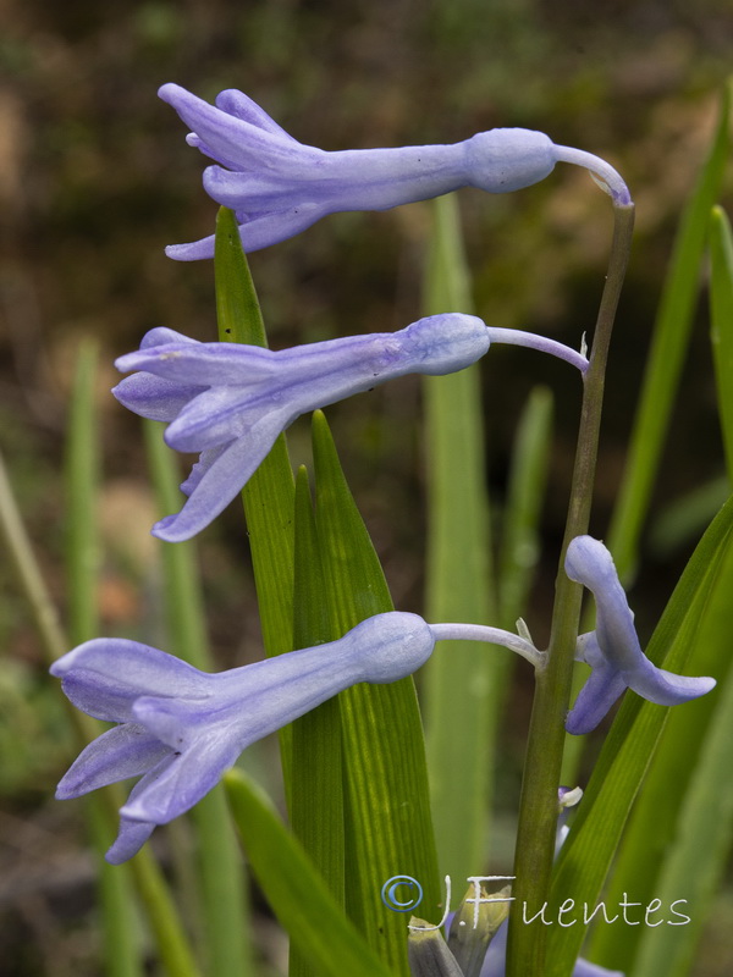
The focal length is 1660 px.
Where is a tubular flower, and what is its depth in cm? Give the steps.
Position in the image: (348, 176)
Edges: (205, 172), (616, 172)
Apparent span = 616 - 205 = 411 px
Actual span ~ 2.5 cm
Distance from the camera = focal length * actual span / apparent span = 1660 * 2.5 / 411 = 10.1 cm
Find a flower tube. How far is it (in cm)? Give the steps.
Position in the image: (219, 710)
Edges: (61, 779), (523, 640)
Apparent span = sqrt((523 - 61)**2 + (779 - 640)**2) = 482 px
Actual span ~ 2.8 cm
Distance from the camera = focal length * actual span / apparent span = 1660 * 2.8 / 482 = 9.6 cm
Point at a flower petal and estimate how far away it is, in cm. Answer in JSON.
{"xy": [204, 363], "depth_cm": 9.6}
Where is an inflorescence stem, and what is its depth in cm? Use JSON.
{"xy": [489, 639], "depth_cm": 10.1}
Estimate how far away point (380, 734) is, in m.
0.10
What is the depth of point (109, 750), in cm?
9.9
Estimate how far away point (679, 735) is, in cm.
13.6
